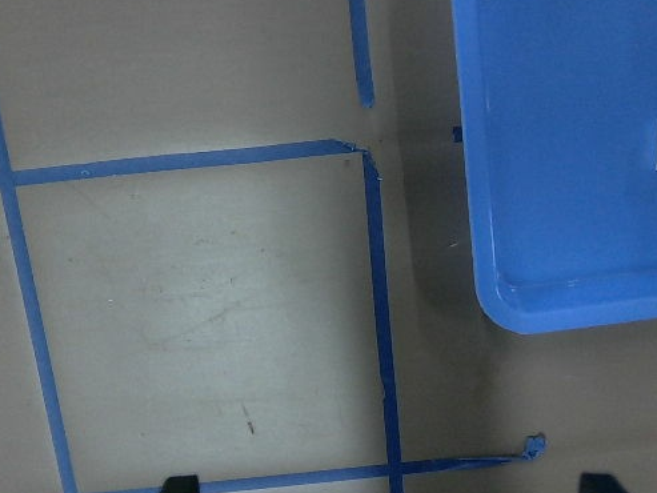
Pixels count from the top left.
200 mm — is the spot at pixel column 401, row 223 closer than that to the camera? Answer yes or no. no
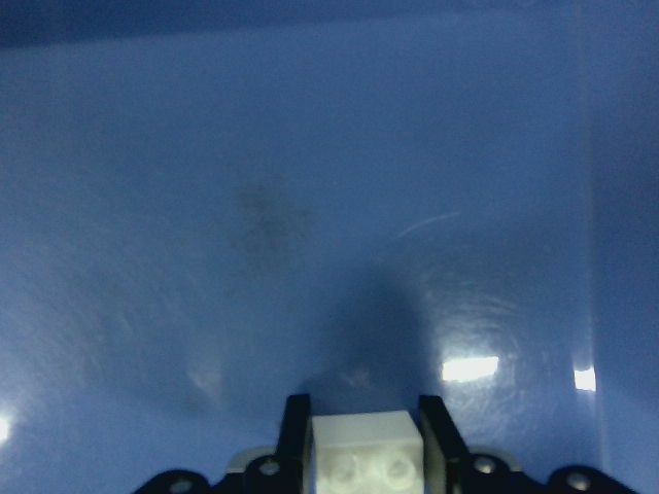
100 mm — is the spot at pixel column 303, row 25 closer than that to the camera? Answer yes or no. no
